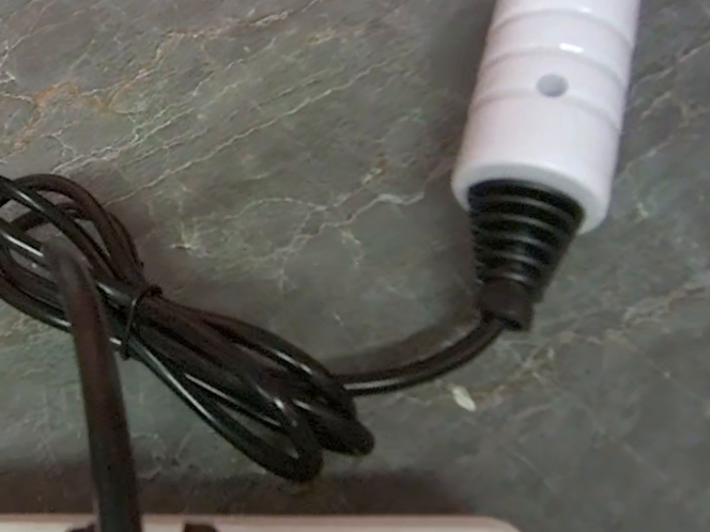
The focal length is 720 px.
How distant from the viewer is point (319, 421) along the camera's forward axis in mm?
157

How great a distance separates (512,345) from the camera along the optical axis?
0.635ft

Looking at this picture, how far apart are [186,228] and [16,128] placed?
0.251ft

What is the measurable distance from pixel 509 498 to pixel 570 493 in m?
0.012

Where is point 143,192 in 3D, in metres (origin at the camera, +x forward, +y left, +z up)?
(0.214, 0.065, 0.021)

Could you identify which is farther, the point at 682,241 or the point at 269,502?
the point at 682,241

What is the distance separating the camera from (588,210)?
17.5 centimetres

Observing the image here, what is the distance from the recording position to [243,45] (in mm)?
244

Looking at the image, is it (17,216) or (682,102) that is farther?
(682,102)

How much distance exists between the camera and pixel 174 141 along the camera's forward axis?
0.224 m

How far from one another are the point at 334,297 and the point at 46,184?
88 millimetres

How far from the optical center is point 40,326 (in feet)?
0.633

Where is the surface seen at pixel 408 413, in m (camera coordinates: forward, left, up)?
(0.185, -0.010, -0.031)

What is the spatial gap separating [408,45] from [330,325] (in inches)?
3.81

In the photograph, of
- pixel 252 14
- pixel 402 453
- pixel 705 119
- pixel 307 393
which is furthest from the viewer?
pixel 252 14

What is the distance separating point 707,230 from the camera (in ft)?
0.689

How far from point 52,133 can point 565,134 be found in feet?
0.506

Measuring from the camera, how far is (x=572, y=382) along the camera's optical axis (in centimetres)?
19.0

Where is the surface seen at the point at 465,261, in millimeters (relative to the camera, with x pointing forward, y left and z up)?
(204, -26, 2)

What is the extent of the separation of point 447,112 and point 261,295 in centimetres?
7.9

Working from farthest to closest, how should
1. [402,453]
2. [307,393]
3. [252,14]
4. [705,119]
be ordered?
1. [252,14]
2. [705,119]
3. [402,453]
4. [307,393]

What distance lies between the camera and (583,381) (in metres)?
0.190
